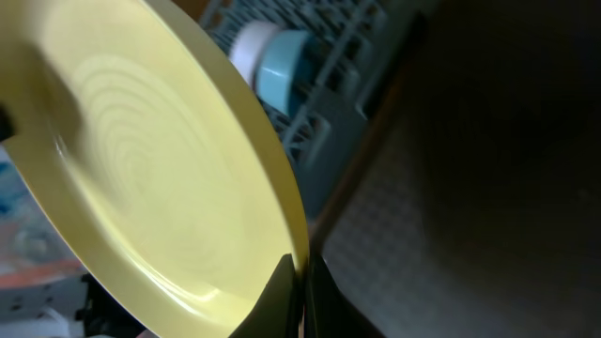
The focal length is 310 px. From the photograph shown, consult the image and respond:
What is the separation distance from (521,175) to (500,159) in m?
0.02

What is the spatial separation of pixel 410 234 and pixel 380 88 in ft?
0.61

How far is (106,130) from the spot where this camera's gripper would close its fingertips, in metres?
0.11

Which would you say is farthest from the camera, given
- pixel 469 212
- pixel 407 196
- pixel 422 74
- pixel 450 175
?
pixel 422 74

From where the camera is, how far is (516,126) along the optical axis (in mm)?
279

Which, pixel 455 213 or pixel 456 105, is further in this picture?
pixel 456 105

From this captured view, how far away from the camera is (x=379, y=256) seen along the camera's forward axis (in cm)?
32.5

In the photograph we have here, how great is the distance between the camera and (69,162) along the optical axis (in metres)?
0.16

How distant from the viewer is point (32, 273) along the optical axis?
888 mm

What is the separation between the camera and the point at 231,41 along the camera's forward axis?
0.73 metres

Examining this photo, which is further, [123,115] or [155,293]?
[155,293]

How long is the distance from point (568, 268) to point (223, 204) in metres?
0.26

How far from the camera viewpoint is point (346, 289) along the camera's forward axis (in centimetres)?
33.7

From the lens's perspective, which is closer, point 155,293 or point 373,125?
point 155,293

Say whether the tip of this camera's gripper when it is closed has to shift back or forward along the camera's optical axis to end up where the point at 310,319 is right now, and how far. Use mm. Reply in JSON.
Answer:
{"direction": "back", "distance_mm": 33}

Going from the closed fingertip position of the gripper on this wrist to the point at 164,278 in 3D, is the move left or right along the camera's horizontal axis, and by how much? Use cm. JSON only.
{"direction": "left", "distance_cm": 7.2}

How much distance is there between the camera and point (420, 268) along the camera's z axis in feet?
0.96

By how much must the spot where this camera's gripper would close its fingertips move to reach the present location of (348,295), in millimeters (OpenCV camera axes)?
(56, 105, 239)

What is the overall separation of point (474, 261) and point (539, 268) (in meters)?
0.04

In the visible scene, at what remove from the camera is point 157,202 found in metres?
0.14

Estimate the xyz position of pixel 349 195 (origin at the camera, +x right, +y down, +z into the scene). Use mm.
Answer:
(64, 35, 376)

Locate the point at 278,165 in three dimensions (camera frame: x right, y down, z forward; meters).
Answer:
(-0.005, -0.001, 0.083)

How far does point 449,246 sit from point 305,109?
198mm

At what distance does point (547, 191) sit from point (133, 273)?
0.31 meters

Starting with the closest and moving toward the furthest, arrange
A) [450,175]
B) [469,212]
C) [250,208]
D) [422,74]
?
[250,208] < [469,212] < [450,175] < [422,74]

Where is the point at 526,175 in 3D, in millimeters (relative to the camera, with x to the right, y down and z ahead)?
(198, 6, 262)

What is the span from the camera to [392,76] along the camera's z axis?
1.280ft
